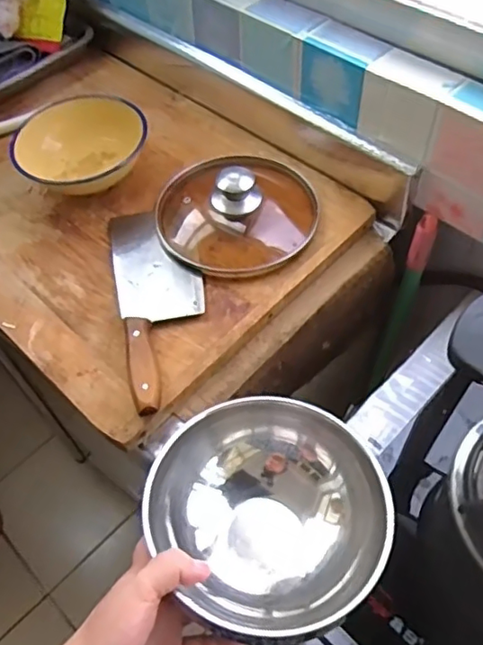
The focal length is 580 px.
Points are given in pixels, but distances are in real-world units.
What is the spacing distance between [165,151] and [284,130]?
173mm

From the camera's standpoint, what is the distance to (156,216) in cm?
75.0

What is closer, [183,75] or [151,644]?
[151,644]

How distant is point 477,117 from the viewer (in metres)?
0.603

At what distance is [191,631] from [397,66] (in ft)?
1.997

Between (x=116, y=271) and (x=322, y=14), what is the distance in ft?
1.360

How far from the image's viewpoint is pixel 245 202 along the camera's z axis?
0.714 m

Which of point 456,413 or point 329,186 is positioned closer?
point 456,413

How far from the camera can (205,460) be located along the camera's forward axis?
0.449 m

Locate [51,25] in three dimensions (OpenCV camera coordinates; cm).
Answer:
(-31.0, -48.5, 93.3)

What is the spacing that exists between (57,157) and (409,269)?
19.69 inches

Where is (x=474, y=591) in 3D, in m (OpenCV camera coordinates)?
(0.211, 0.243, 0.529)

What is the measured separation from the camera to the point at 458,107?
61.2cm

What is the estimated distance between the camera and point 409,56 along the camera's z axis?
0.664 m

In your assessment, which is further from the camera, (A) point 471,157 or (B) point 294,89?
(B) point 294,89

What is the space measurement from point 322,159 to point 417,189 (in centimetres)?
13.6

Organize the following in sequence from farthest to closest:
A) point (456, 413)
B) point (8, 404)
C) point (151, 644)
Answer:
1. point (8, 404)
2. point (456, 413)
3. point (151, 644)

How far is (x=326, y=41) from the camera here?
693 mm

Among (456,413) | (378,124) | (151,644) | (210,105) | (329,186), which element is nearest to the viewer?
(151,644)

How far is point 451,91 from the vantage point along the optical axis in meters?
0.625

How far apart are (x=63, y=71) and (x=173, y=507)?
0.771m

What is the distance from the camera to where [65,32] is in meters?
0.922

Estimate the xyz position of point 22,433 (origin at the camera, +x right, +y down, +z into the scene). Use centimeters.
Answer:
(-53.4, 27.0, 142.5)
